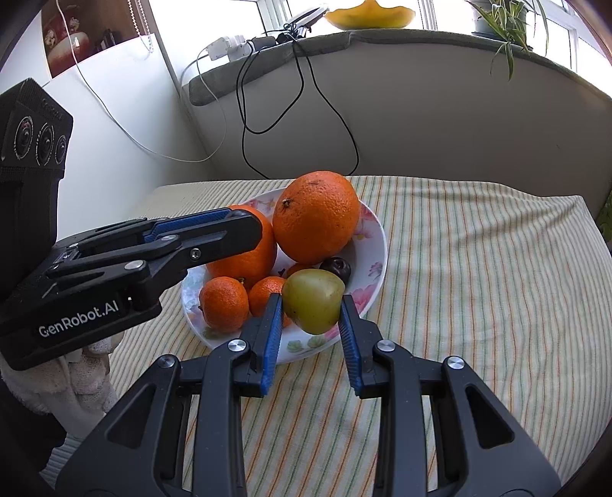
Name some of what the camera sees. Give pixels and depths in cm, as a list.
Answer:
- striped tablecloth [477,286]: 15.2 cm
- yellow-green fruit [313,300]: 10.4 cm
- floral white plate [377,245]: 16.9 cm

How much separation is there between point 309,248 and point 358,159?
38.3 centimetres

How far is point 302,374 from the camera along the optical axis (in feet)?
0.473

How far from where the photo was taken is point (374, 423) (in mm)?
110

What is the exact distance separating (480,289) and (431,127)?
1.149 ft

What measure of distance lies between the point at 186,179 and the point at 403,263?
588 millimetres

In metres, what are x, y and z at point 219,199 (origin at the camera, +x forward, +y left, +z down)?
(0.324, 0.130, -0.063)

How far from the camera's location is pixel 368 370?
0.069 metres

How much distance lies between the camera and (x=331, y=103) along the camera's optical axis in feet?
1.316

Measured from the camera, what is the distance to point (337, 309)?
10.7 centimetres

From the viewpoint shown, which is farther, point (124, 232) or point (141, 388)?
point (124, 232)

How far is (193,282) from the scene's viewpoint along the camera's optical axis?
0.628 ft

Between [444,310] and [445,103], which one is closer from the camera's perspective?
[444,310]

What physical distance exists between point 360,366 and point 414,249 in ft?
0.488

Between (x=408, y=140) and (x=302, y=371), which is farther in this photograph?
(x=408, y=140)

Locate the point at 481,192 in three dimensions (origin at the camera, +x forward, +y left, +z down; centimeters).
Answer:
(20.8, -19.6, -5.7)

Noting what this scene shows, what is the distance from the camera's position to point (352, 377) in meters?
0.072

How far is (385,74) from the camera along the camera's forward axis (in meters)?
0.323
